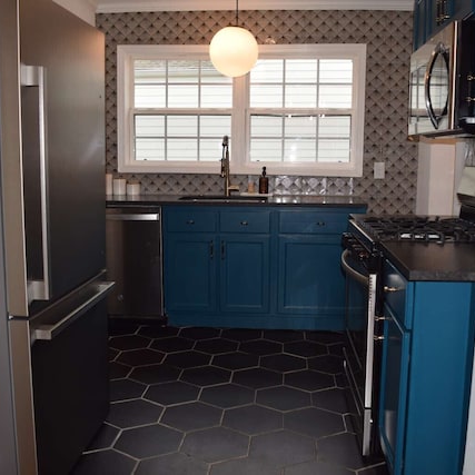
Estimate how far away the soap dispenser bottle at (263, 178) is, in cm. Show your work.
Edges: (263, 166), (263, 194)
Actual span ≈ 22.4 cm
Span in the image = 194 - 166 = 28 px
Focal length ≈ 550 px
Depth = focal length * actual span / span in the image = 550 * 22.4 / 28 = 440.0 cm
